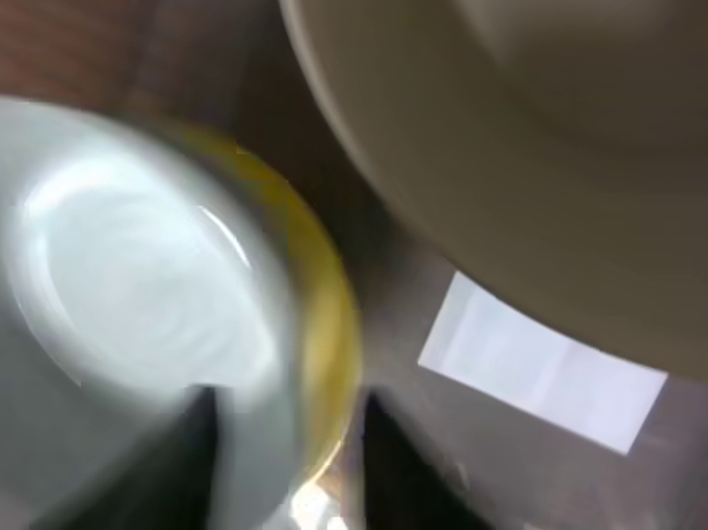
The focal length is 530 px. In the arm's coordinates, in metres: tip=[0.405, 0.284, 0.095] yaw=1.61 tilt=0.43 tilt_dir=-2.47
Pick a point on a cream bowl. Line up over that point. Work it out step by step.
Cream bowl: at (548, 109)
Going straight down, the gripper lands at: (356, 309)
Offset right in the image ≈ 0.060 m
Offset up in the image ≈ 0.068 m
Image right, in the arm's axes = (cos(yaw), sin(yaw)) = (cos(1.61), sin(1.61)) = (-0.039, 0.999)
Image up, in the arm's axes = (-sin(yaw), cos(yaw)) = (-0.999, -0.039)
Move = offset right × image right + offset up × image up = 0.060 × (-0.039, 0.999) + 0.068 × (-0.999, -0.039) = (-0.070, 0.057) m
New position = tip + move = (0.405, 0.284) + (-0.070, 0.057) = (0.335, 0.341) m
Distance to move = √((-0.070)² + 0.057²) = 0.090 m
Lined up to begin with (within 0.02 m)? 0.090 ≥ 0.02, so no
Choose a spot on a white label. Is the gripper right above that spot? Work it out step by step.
White label: at (540, 359)
Going straight down, the gripper lands at: (356, 309)
Offset right in the image ≈ 0.062 m
Offset up in the image ≈ -0.013 m
Image right, in the arm's axes = (cos(yaw), sin(yaw)) = (cos(1.61), sin(1.61)) = (-0.039, 0.999)
Image up, in the arm's axes = (-sin(yaw), cos(yaw)) = (-0.999, -0.039)
Move = offset right × image right + offset up × image up = 0.062 × (-0.039, 0.999) + (-0.013) × (-0.999, -0.039) = (0.011, 0.062) m
New position = tip + move = (0.405, 0.284) + (0.011, 0.062) = (0.416, 0.346) m
Distance to move = √(0.011² + 0.062²) = 0.063 m
Lined up (within 0.02 m)? 0.063 ≥ 0.02, so no
